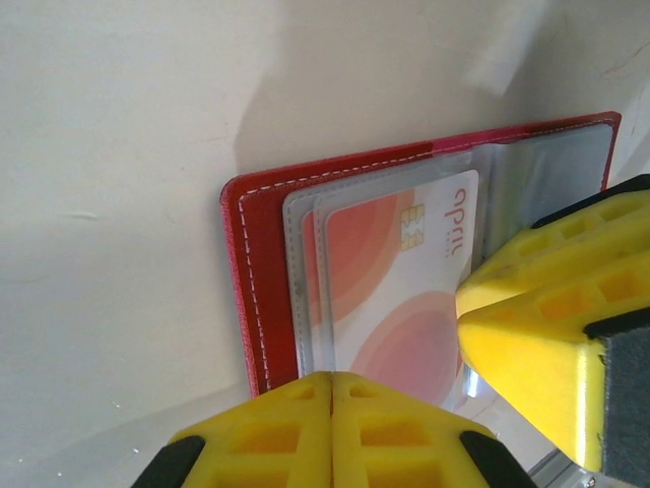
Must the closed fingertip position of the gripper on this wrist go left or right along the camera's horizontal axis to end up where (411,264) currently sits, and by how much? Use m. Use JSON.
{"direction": "right", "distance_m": 0.022}

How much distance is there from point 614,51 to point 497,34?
0.236ft

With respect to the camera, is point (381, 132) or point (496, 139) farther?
point (496, 139)

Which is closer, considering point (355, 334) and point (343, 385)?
point (343, 385)

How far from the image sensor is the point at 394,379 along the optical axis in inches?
4.72

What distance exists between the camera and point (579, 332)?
80mm

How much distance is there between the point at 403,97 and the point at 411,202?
26 millimetres

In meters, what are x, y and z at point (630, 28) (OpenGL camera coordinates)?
(0.114, 0.080, -0.149)

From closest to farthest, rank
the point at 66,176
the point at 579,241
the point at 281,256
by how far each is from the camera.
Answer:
the point at 66,176, the point at 281,256, the point at 579,241

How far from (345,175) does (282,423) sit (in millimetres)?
54

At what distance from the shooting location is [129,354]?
0.262ft

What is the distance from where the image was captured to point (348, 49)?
0.087 metres

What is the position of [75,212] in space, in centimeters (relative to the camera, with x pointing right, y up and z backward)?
(-4.2, 0.5, -6.7)

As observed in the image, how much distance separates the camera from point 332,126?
3.55 inches

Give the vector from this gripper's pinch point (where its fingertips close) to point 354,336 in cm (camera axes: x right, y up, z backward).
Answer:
(0.6, 1.1, -1.1)

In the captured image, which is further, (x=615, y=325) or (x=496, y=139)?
(x=496, y=139)

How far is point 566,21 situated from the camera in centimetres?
12.6

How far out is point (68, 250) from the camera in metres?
0.068

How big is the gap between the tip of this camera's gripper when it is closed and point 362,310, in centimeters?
2.2

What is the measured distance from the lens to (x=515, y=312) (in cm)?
9.7

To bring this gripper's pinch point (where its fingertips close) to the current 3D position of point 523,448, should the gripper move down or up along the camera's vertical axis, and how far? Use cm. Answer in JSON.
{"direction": "down", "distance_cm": 7.9}

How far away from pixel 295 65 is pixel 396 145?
34 millimetres

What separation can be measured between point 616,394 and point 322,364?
0.207ft

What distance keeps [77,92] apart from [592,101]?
0.168 m

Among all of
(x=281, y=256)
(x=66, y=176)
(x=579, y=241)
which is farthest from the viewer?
(x=579, y=241)

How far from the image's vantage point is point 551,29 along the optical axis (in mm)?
124

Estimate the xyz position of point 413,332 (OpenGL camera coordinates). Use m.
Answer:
(0.026, -0.027, -0.119)
